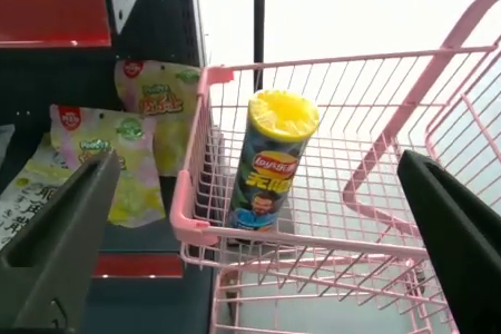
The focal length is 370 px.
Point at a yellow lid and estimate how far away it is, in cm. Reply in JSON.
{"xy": [283, 113], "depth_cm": 34.4}
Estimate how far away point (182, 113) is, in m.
0.626
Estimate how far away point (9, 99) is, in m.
0.716
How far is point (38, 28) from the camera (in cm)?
28.2
